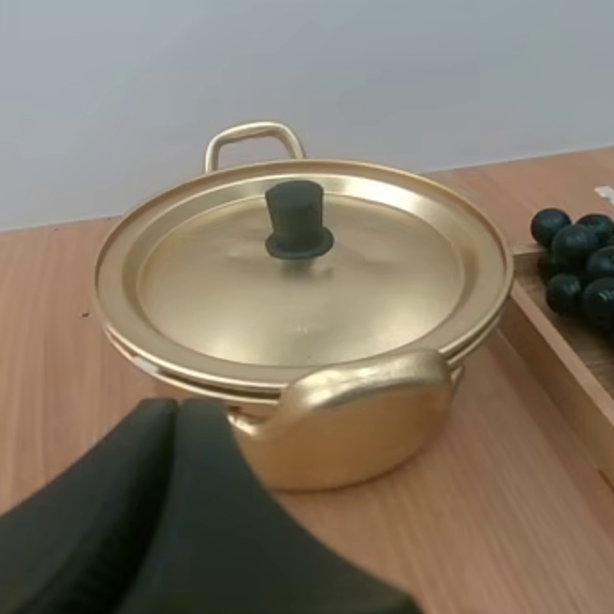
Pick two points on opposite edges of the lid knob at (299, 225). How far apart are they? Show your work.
Actual span ≈ 3.0 cm
Edges: (299, 181), (299, 258)
Apparent span = 258 - 181 = 77 px
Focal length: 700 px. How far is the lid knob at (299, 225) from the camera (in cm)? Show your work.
Distance from the camera = focal length * actual span / apparent span = 700 * 3.0 / 77 = 27.3 cm
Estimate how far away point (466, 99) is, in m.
0.48
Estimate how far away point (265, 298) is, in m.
0.26
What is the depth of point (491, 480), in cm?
27.3
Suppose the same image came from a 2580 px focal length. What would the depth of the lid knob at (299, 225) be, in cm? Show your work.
Distance from the camera = focal length * actual span / apparent span = 2580 * 3.0 / 77 = 100.5 cm
